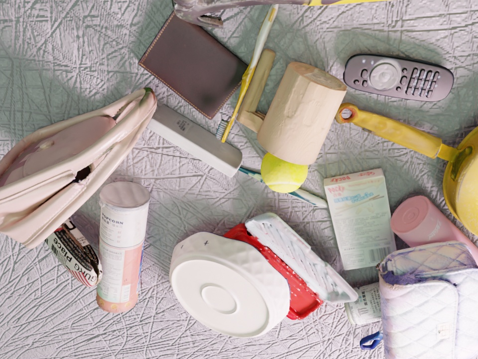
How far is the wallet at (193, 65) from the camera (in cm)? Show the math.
Edge pixels: (156, 34), (232, 95)
Physical size across the view ≈ 12.5 cm
Size in the image = √((232 − 156)² + (95 − 34)²) = 97 px
Focal length ≈ 460 px
Distance from the camera = focal length × physical size / size in the image = 460 × 12.5 / 97 = 59.3 cm
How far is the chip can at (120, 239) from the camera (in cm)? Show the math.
Edge pixels: (124, 181), (120, 312)
Physical size across the view ≈ 20.6 cm
Size in the image = √((124 − 120)² + (312 − 181)²) = 131 px
Distance from the camera = focal length × physical size / size in the image = 460 × 20.6 / 131 = 72.3 cm
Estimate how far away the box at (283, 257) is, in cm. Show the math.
Edge pixels: (224, 234), (357, 298)
Physical size across the view ≈ 23.1 cm
Size in the image = √((357 − 224)² + (298 − 234)²) = 148 px
Distance from the camera = focal length × physical size / size in the image = 460 × 23.1 / 148 = 71.8 cm
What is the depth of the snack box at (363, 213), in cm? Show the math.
Edge pixels: (352, 173), (370, 267)
Physical size across the view ≈ 14.1 cm
Size in the image = √((370 − 352)² + (267 − 173)²) = 96 px
Distance from the camera = focal length × physical size / size in the image = 460 × 14.1 / 96 = 67.6 cm
